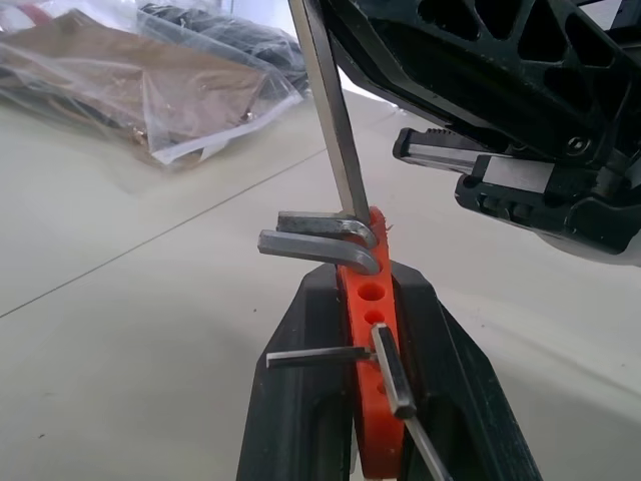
foreground pick, the hex key holder at (369,341) vs pixel (170,20):
The hex key holder at (369,341)
the loose hex key at (331,141) to the hex key holder at (369,341) straight line:
1.4 inches
depth at pixel (66,283):
7.2 inches
the loose hex key at (331,141) z-depth:
2.8 inches
which farther pixel (590,142) or pixel (593,365):
Pixel (593,365)
